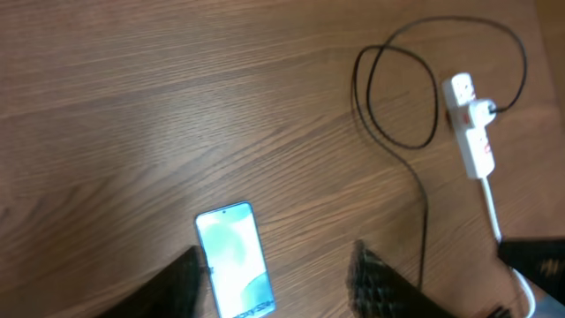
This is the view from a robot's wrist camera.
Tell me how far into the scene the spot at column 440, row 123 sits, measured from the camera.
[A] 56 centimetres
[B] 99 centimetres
[A] 56 centimetres

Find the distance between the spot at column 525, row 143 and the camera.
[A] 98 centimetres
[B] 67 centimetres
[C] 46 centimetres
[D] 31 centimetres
[B] 67 centimetres

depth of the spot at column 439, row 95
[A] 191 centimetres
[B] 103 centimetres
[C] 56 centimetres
[C] 56 centimetres

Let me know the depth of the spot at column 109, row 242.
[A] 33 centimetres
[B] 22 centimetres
[A] 33 centimetres

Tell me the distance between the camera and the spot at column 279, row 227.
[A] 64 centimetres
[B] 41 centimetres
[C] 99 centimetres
[B] 41 centimetres

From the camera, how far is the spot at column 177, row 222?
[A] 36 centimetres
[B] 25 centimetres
[A] 36 centimetres

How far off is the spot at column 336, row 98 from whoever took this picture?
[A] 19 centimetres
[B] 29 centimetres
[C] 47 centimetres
[C] 47 centimetres

